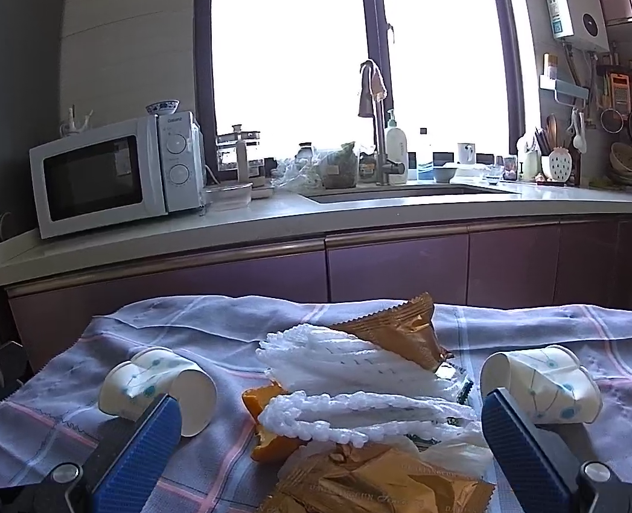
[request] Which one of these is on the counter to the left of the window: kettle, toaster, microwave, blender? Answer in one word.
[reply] Microwave
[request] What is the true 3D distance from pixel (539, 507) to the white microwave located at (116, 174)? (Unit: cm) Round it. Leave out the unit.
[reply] 93
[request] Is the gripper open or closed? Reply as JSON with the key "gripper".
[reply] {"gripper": "open"}
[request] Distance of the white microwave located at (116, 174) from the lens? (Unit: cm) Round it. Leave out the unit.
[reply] 78
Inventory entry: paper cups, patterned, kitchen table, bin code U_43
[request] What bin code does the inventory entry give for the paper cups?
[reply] U_43
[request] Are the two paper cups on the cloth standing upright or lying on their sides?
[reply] Lying on their sides
